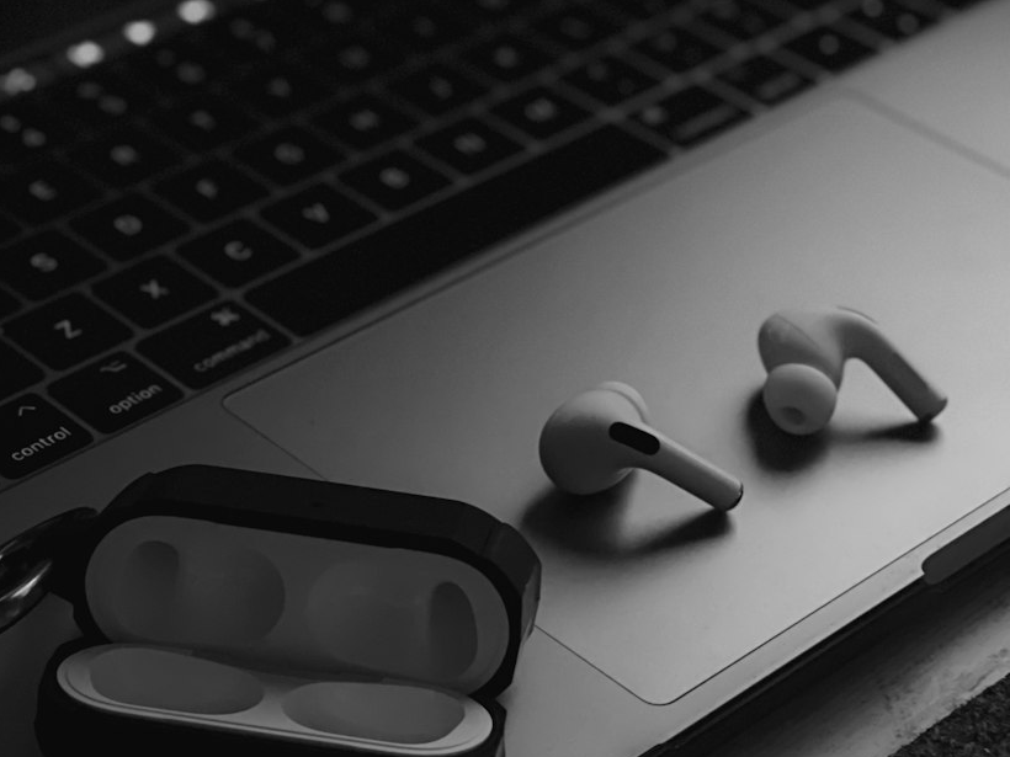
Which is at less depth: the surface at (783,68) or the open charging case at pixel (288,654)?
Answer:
open charging case at pixel (288,654)
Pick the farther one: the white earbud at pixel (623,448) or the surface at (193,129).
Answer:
surface at (193,129)
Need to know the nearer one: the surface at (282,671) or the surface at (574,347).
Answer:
surface at (282,671)
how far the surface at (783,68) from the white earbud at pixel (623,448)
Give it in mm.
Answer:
151
